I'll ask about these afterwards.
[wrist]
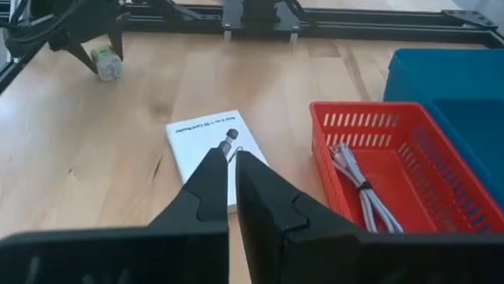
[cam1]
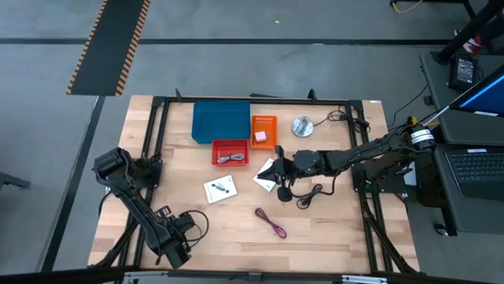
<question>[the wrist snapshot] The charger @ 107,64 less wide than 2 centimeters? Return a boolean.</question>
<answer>False</answer>
